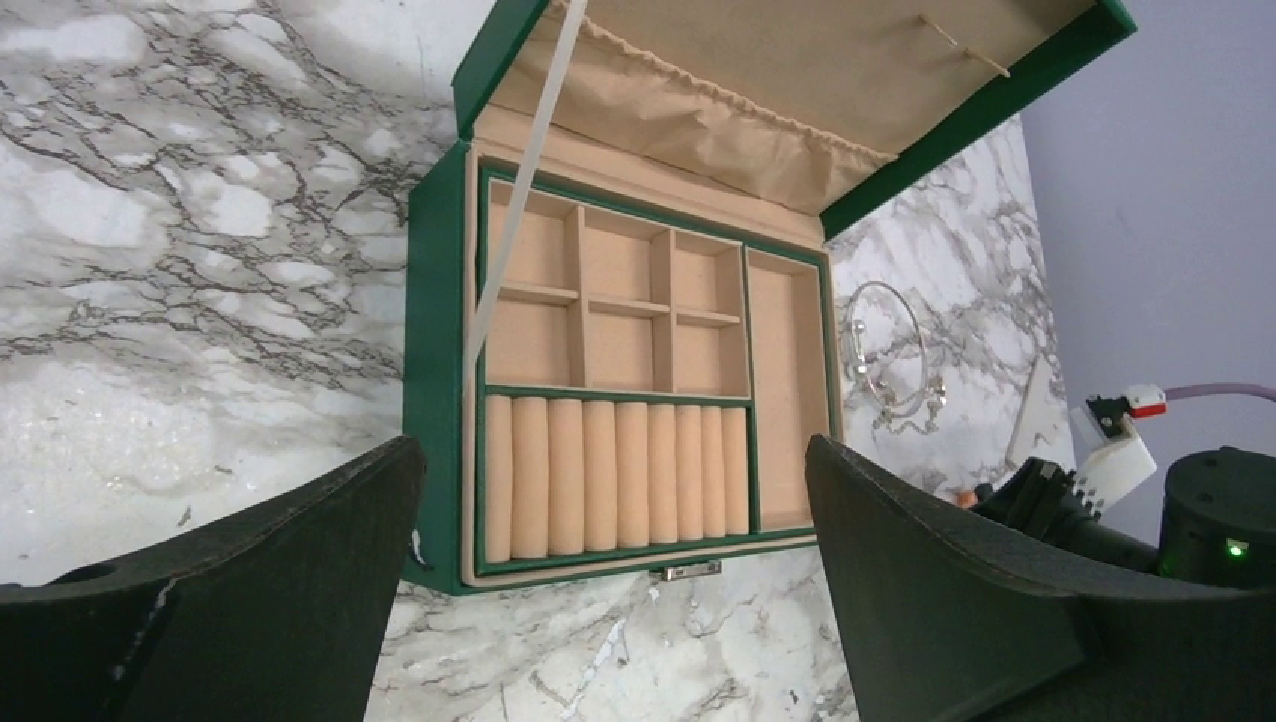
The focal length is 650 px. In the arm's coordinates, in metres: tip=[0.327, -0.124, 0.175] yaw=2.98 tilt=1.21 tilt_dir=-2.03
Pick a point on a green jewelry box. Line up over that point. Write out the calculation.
Green jewelry box: at (751, 121)
Going straight down, the gripper lands at: (439, 479)
Gap right in the image ~ 0.115 m
Gap up in the image ~ 0.165 m
Image right, in the arm's axes = (cos(yaw), sin(yaw)) = (cos(2.98), sin(2.98)) = (-0.987, 0.161)
Image up, in the arm's axes = (-sin(yaw), cos(yaw)) = (-0.161, -0.987)
Move = gap right * image right + gap up * image up = 0.115 * (-0.987, 0.161) + 0.165 * (-0.161, -0.987) = (-0.140, -0.144) m
New position = tip + move = (0.327, -0.124) + (-0.140, -0.144) = (0.187, -0.268) m
Distance to move = sqrt((-0.140)**2 + (-0.144)**2) = 0.201 m
Lined up already (within 0.02 m)? 0.201 >= 0.02, so no
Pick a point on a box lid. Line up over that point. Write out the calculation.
Box lid: at (813, 101)
Going straight down, the gripper lands at: (439, 479)
Gap right in the image ~ 0.138 m
Gap up in the image ~ 0.174 m
Image right, in the arm's axes = (cos(yaw), sin(yaw)) = (cos(2.98), sin(2.98)) = (-0.987, 0.161)
Image up, in the arm's axes = (-sin(yaw), cos(yaw)) = (-0.161, -0.987)
Move = gap right * image right + gap up * image up = 0.138 * (-0.987, 0.161) + 0.174 * (-0.161, -0.987) = (-0.164, -0.150) m
New position = tip + move = (0.327, -0.124) + (-0.164, -0.150) = (0.163, -0.274) m
Distance to move = sqrt((-0.164)**2 + (-0.150)**2) = 0.222 m
Lined up already (within 0.02 m)? 0.222 >= 0.02, so no
